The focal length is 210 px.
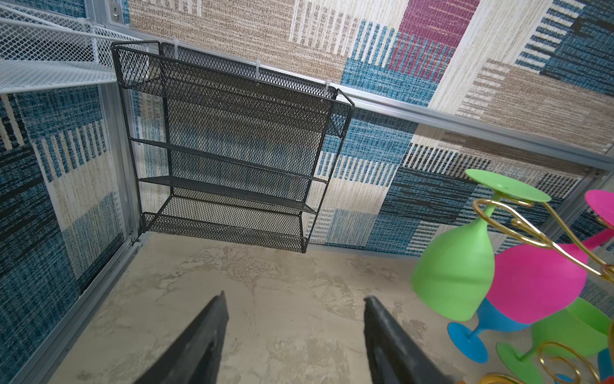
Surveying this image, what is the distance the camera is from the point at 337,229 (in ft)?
2.076

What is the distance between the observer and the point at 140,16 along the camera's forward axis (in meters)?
0.374

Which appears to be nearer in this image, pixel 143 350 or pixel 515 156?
pixel 143 350

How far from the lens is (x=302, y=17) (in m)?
0.391

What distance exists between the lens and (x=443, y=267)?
0.882ft

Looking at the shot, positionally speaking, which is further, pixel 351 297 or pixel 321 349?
pixel 351 297

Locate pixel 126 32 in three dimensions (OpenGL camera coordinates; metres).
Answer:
(-0.280, 0.239, -0.357)

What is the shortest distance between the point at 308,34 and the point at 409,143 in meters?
0.333

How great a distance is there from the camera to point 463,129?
0.463m

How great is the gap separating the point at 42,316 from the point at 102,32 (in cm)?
43.0

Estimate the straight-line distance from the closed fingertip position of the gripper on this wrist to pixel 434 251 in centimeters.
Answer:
27.0

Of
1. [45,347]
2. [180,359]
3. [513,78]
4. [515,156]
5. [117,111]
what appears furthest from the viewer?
[515,156]

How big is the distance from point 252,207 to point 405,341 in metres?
0.488

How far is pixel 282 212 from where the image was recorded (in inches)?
21.53

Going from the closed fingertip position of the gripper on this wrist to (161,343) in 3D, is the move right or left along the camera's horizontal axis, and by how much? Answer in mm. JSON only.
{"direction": "left", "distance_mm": 211}

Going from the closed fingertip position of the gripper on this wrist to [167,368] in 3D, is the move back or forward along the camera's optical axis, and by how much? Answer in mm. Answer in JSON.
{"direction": "back", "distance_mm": 35}

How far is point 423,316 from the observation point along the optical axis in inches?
19.30

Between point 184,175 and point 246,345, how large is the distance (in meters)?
0.352

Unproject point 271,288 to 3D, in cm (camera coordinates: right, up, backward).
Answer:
(-5.0, -20.8, -46.4)

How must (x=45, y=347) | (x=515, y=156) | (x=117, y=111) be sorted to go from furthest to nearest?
(x=515, y=156) → (x=117, y=111) → (x=45, y=347)

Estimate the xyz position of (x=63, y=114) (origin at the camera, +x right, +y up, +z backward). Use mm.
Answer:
(-356, 103, -331)

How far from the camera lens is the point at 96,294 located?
1.288 ft

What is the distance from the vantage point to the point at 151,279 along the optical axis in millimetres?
423

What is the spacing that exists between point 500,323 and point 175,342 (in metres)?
0.552

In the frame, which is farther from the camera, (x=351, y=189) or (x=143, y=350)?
(x=351, y=189)

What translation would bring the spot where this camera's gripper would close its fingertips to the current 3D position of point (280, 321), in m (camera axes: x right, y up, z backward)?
(-0.026, -0.192, -0.316)

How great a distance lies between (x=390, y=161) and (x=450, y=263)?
327mm
